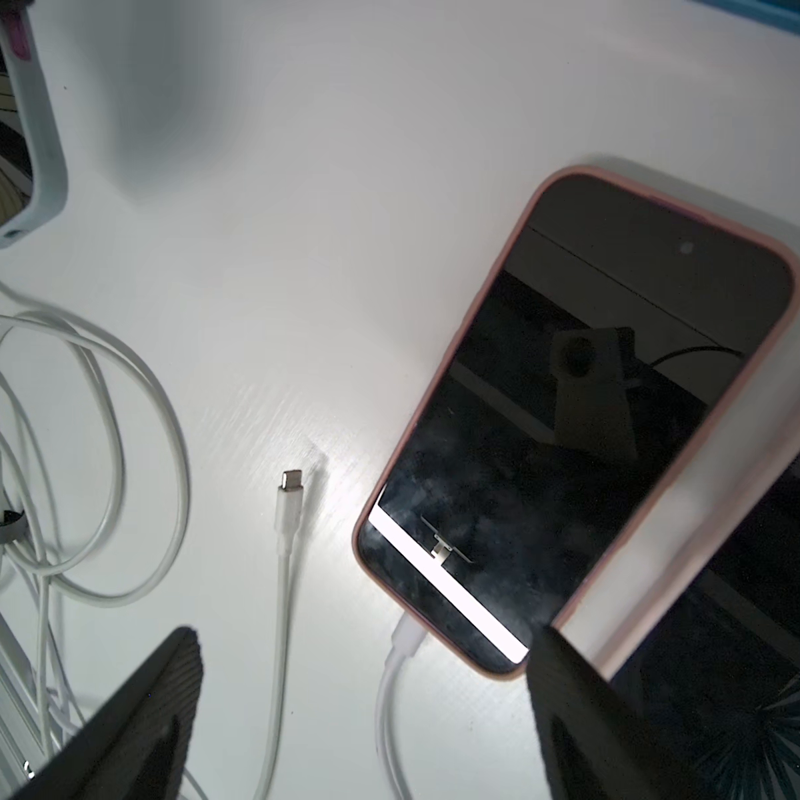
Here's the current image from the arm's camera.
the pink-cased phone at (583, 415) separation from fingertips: 9.2 centimeters
